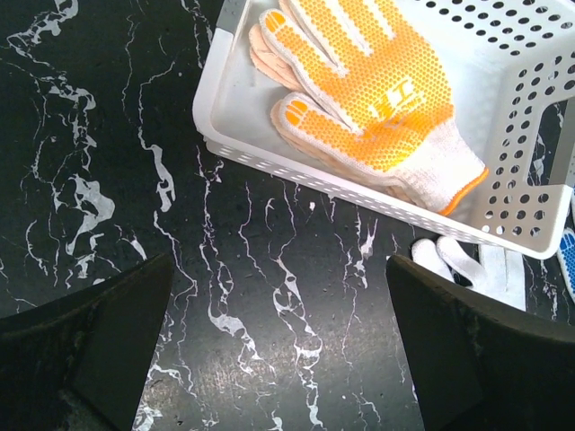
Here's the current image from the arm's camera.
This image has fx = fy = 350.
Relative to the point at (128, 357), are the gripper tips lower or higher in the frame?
higher

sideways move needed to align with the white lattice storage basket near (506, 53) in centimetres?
right by 22.2 centimetres

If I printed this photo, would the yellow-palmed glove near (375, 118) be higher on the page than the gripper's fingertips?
yes

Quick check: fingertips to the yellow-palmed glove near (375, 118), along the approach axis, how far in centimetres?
16.8 centimetres

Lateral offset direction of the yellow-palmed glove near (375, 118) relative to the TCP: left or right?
right

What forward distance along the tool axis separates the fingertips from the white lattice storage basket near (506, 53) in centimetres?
26.8 centimetres

